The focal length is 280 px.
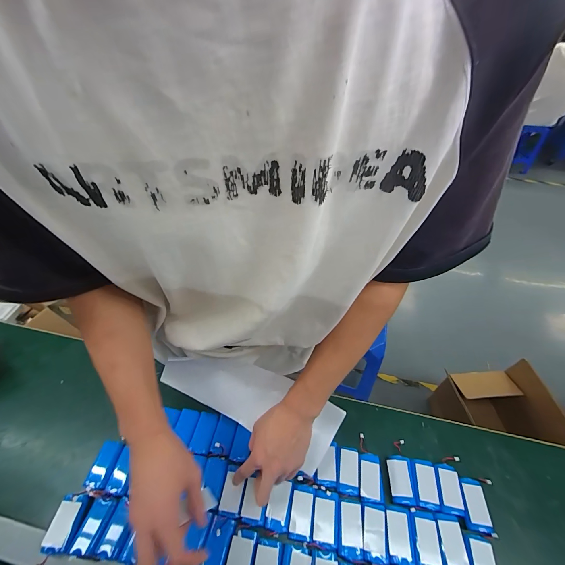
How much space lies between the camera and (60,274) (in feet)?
0.95

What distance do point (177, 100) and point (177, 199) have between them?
66mm

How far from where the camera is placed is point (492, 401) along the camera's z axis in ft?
3.42

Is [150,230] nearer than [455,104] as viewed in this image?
No

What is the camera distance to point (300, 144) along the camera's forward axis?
7.25 inches

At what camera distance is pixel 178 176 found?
0.640 ft

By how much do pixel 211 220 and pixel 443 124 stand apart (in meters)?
0.18

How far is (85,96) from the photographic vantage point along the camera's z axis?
0.16 m

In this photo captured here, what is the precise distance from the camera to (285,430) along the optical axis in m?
0.40

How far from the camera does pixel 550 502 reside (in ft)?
1.51

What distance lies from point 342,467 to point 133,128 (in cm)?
53.6

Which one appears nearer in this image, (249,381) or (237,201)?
(237,201)

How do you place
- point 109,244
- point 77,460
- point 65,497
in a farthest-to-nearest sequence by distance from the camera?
point 77,460, point 65,497, point 109,244

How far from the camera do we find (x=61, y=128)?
0.557 ft

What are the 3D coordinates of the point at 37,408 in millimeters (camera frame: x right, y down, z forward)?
(-469, 242, 534)

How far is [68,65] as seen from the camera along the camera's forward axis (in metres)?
0.15

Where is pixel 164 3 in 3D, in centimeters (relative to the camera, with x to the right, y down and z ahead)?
(-5.6, -13.3, 13.2)

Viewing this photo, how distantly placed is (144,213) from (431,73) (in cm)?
21.8

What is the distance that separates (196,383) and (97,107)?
403 millimetres

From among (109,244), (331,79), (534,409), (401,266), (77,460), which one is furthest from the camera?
(534,409)

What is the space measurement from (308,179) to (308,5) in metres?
0.09

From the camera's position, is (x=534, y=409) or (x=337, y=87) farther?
(x=534, y=409)

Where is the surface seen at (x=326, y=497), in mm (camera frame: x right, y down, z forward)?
(69, 337, 437)
